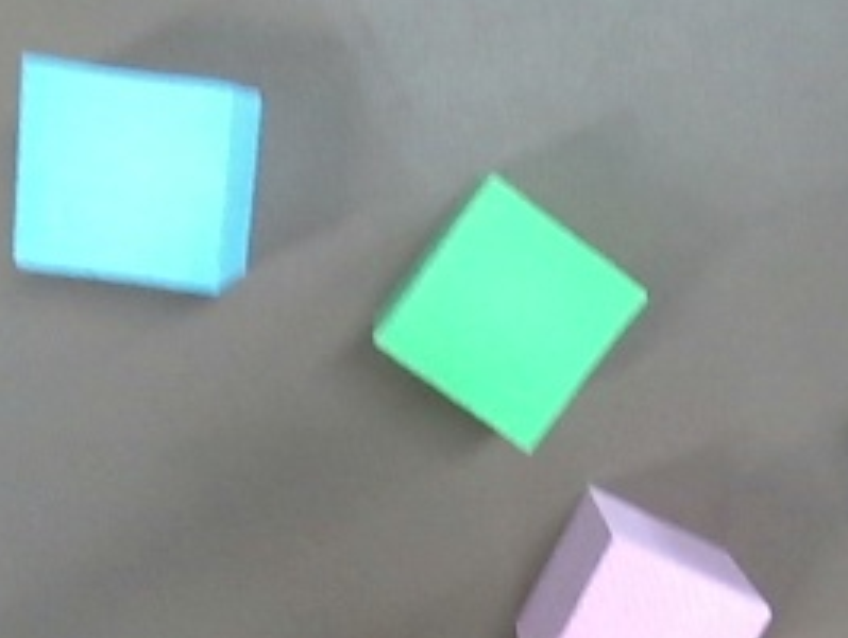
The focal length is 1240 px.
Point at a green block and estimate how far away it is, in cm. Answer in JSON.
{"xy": [514, 307], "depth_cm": 37.6}
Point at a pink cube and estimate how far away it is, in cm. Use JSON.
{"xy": [642, 623], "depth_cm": 40.1}
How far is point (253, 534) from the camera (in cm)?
45.4
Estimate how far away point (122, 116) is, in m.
0.360
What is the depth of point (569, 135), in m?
0.418
